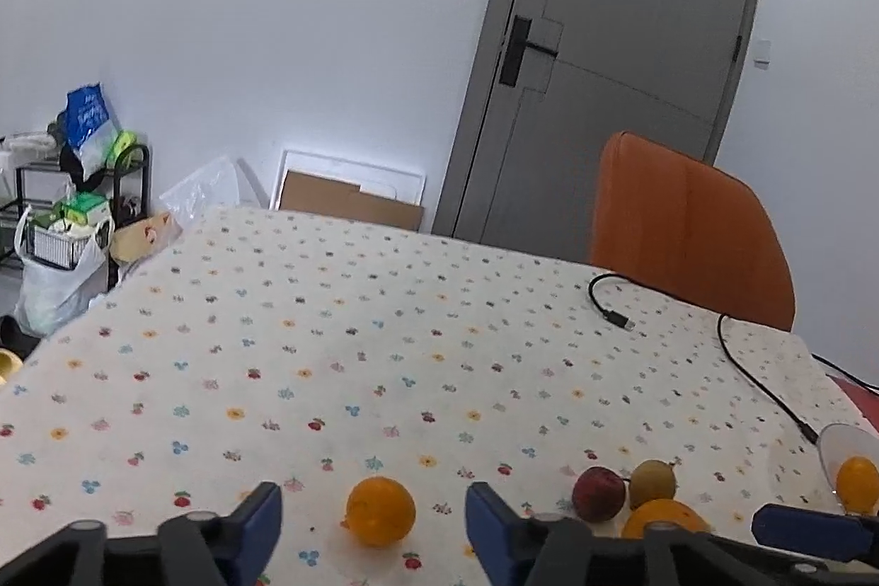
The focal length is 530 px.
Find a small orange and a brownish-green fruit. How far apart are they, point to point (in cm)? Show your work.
Small orange: pixel (381, 510), depth ≈ 18.2 cm
Brownish-green fruit: pixel (652, 482), depth ≈ 22.2 cm
Difference across the image ≈ 12.9 cm
Depth difference = 22.2 - 18.2 = 4.0 cm
Total distance = sqrt(difference across the image^2 + depth difference^2) = sqrt(12.9^2 + 4.0^2) = 13.5 cm
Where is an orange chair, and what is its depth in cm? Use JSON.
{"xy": [691, 229], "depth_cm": 64.9}
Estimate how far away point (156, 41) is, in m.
1.385
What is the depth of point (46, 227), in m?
1.316
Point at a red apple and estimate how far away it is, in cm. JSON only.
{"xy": [596, 492], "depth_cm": 21.4}
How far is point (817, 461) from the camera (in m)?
0.297
